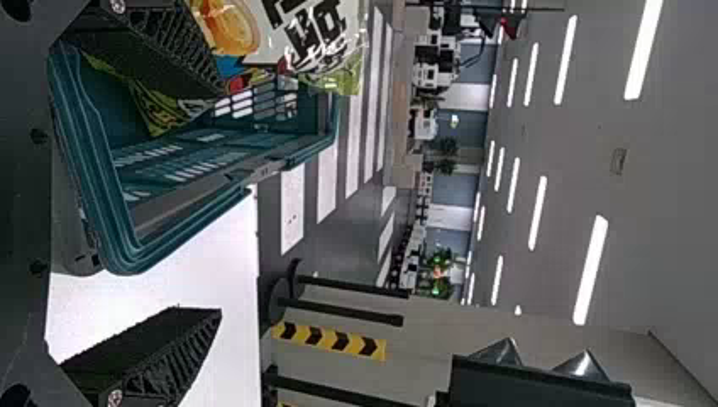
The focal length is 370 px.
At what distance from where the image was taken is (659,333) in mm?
2743

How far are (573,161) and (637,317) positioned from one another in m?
2.810

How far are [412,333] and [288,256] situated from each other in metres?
1.018

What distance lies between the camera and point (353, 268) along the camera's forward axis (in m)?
4.571

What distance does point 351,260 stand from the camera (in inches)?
172.58

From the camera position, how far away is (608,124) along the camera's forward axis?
13.713 ft

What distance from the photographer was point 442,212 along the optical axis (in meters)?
11.002

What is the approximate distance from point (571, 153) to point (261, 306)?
5.035 m

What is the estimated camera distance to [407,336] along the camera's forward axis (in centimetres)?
254.0

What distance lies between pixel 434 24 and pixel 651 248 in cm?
467.9

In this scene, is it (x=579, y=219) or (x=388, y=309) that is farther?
(x=579, y=219)

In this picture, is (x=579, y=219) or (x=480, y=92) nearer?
(x=579, y=219)

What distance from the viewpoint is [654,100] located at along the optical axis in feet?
10.729

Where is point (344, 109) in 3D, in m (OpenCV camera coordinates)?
(-0.133, -0.842, 3.349)

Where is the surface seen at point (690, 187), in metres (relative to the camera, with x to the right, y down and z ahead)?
(2.405, -0.105, 2.645)

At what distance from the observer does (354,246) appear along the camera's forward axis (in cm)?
448.1

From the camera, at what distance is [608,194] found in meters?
3.928

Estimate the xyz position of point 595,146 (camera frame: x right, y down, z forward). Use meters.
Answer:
(2.915, -0.681, 4.503)

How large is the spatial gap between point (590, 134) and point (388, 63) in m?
2.788

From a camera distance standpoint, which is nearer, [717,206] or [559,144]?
[717,206]

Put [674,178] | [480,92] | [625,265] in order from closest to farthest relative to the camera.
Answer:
[674,178], [625,265], [480,92]

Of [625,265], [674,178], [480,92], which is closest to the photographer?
[674,178]

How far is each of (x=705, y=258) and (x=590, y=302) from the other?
1.799m
